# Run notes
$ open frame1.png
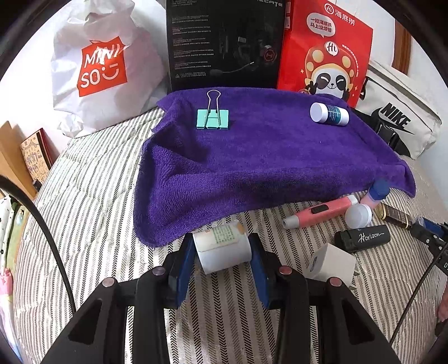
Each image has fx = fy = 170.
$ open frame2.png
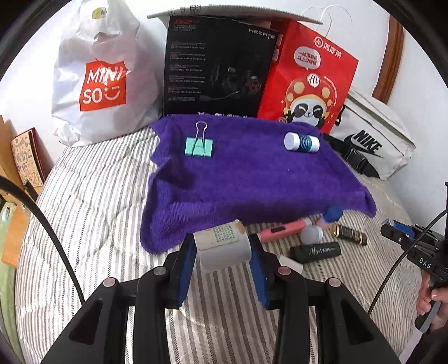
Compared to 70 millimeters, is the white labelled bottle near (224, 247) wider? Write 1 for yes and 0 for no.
0

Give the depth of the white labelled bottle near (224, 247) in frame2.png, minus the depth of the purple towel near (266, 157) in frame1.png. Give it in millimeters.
-79 millimeters

